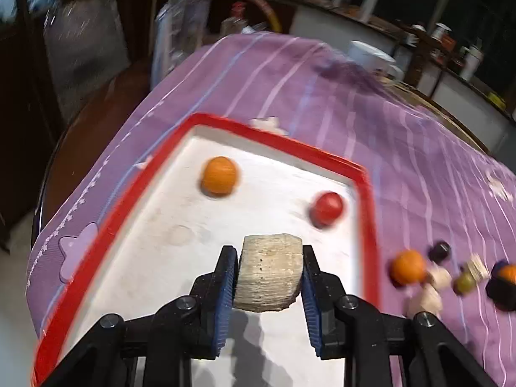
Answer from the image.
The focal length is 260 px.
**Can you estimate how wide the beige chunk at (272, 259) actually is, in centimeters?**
2.5cm

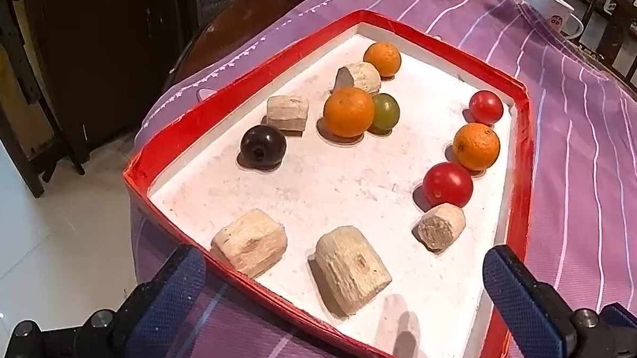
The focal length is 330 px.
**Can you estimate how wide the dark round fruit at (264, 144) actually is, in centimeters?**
2.8cm

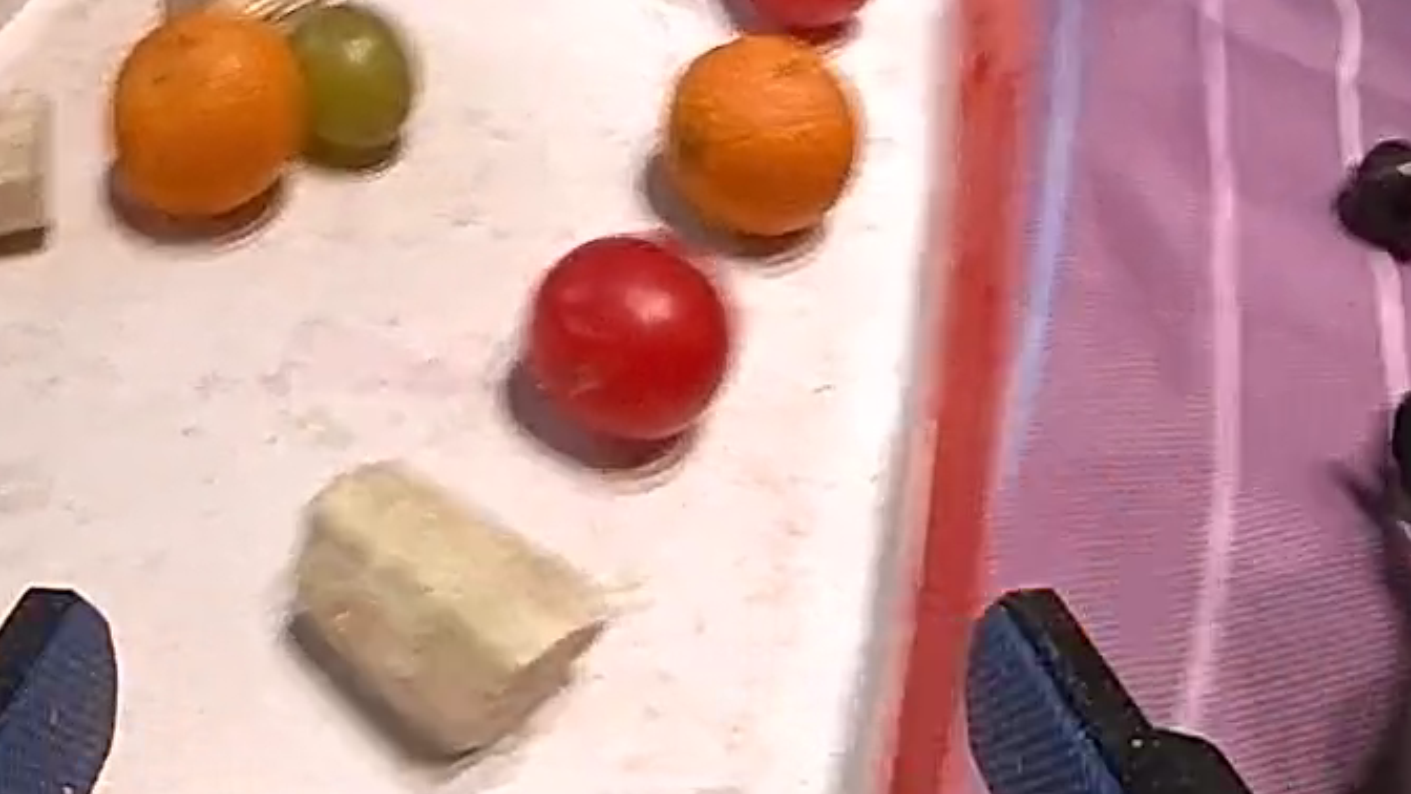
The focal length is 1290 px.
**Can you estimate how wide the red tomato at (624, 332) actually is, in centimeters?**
3.0cm

